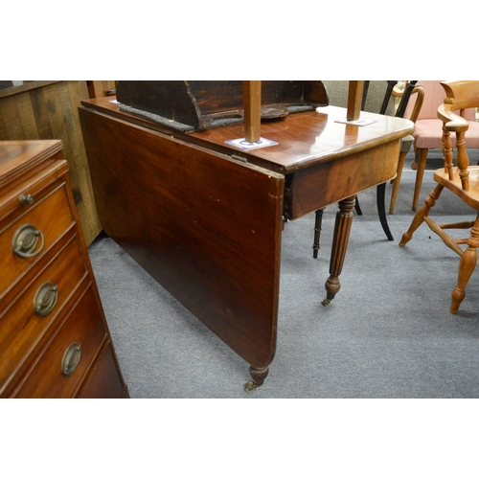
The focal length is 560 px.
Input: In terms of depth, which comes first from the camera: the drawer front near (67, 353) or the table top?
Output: The drawer front
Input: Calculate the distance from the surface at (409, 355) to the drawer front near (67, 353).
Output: 1.23m
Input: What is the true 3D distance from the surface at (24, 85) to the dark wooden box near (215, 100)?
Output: 0.74m
